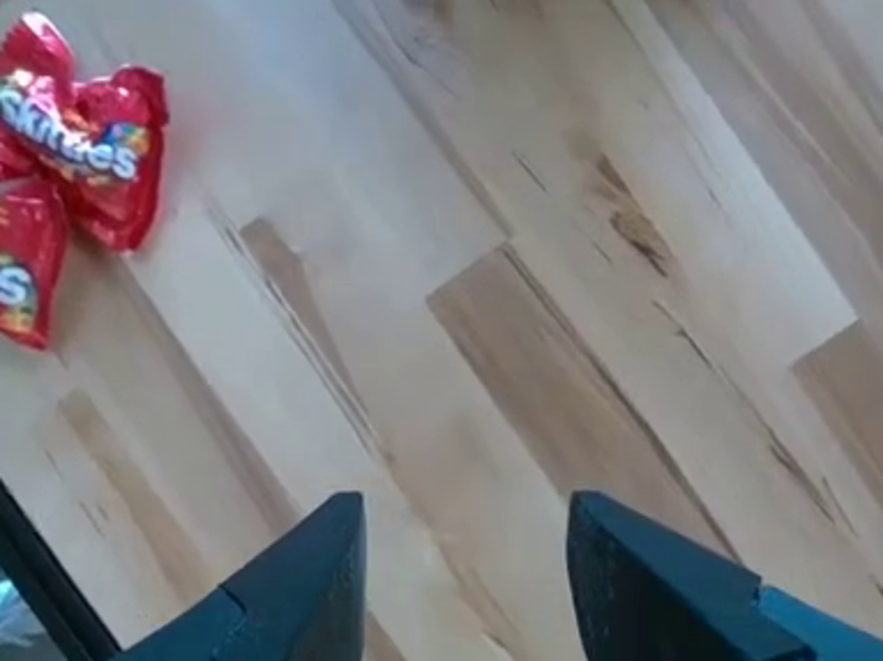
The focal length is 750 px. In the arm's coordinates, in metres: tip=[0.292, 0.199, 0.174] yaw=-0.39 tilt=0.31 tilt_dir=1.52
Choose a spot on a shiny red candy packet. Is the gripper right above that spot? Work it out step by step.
Shiny red candy packet: at (65, 130)
Spot straight below the gripper: (485, 409)
Offset right in the picture: about -0.153 m
Offset up in the picture: about 0.104 m
Picture right, in the arm's axes = (cos(yaw), sin(yaw)) = (cos(-0.39), sin(-0.39)) = (0.925, -0.380)
Picture up, in the arm's axes = (-sin(yaw), cos(yaw)) = (0.380, 0.925)
Move = offset right * picture right + offset up * picture up = -0.153 * (0.925, -0.380) + 0.104 * (0.380, 0.925) = (-0.102, 0.154) m
Target = tip + move = (0.292, 0.199) + (-0.102, 0.154) = (0.190, 0.353) m
Length of the move = sqrt((-0.102)^2 + 0.154^2) = 0.185 m
Lined up (within 0.02 m)? 0.185 >= 0.02, so no
